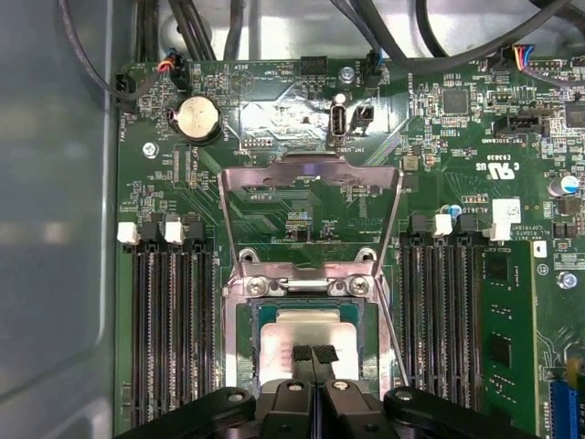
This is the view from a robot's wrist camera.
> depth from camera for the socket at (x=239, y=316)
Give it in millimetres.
166 millimetres
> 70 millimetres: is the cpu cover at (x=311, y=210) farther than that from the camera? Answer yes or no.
yes
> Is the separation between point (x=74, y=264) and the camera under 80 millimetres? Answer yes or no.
no
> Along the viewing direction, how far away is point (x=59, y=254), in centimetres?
13.5 centimetres
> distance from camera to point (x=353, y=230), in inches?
6.7 inches
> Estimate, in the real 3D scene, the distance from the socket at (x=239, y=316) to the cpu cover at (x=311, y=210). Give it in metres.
0.059 metres
